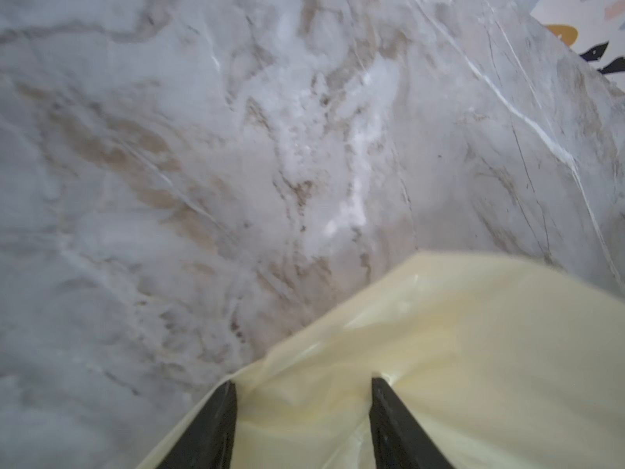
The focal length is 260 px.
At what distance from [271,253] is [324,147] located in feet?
0.181

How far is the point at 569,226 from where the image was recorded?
226 mm

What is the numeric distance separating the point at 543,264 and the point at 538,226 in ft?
0.088

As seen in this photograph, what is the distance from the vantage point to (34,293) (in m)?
0.074

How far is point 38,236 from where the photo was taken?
0.077m

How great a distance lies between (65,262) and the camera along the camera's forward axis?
78 millimetres

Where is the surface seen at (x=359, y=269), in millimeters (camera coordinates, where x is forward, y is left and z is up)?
(128, -23, -16)

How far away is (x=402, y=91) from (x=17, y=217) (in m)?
0.178

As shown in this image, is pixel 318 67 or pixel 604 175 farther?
pixel 604 175

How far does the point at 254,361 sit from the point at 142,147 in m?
0.085

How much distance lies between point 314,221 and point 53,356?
99 mm

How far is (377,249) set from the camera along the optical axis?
0.441 ft

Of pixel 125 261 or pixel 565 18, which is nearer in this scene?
pixel 125 261

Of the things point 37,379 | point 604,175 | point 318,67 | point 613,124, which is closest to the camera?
point 37,379

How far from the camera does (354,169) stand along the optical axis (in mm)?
134

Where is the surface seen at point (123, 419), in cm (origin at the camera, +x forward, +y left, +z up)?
(7.9, 6.0, -5.5)

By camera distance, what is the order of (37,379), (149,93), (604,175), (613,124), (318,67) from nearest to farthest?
1. (37,379)
2. (149,93)
3. (318,67)
4. (604,175)
5. (613,124)

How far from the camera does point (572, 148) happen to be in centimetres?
24.7

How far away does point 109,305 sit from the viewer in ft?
0.269

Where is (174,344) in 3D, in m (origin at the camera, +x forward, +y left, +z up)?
(0.089, 0.048, -0.036)

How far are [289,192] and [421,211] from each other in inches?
3.15

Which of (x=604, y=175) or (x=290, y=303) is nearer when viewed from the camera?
(x=290, y=303)

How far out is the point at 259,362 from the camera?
3.96 inches
